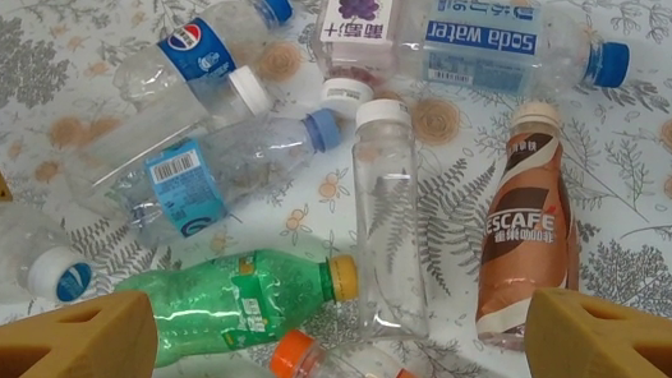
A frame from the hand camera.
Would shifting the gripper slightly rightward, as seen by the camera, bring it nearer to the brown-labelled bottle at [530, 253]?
yes

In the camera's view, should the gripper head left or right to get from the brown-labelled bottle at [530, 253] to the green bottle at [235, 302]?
left

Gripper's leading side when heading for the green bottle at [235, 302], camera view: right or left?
left

